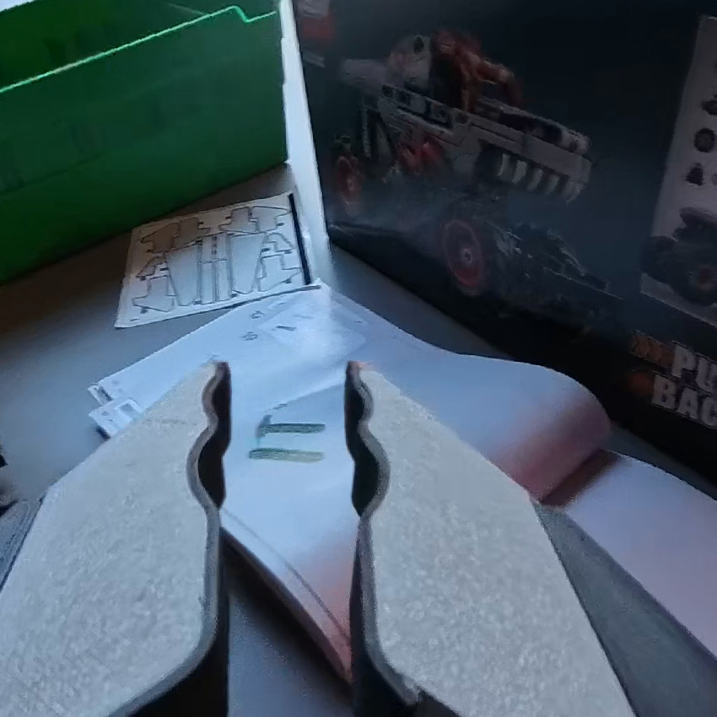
The camera sees pixel x=557, y=332 at a depth of 10.6 inches.
From the viewpoint of this photo, pixel x=703, y=280 is 8.3 inches away.
Of pixel x=285, y=169 and pixel x=615, y=342, the shallower in depth is pixel x=615, y=342.
